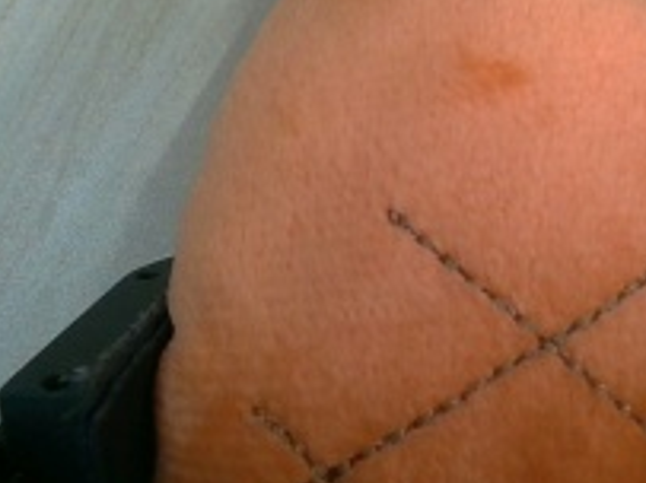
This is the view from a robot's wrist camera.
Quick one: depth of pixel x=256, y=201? In this image, the depth of pixel x=256, y=201 is roughly 7.1 cm.
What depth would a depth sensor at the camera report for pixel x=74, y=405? The distance from the camera to pixel x=74, y=405 is 6.7 cm.
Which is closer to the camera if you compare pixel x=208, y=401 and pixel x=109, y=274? Comparing how far pixel x=208, y=401 and pixel x=109, y=274 are from the camera, the nearer is pixel x=208, y=401.
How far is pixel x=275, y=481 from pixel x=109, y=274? Pixel x=109, y=274 lies at a distance from pixel x=275, y=481 of about 5.5 cm.
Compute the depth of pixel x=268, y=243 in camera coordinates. The estimated depth of pixel x=268, y=243 from the camera is 7.0 cm.
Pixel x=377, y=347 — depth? The picture puts pixel x=377, y=347 at a depth of 6.5 cm.
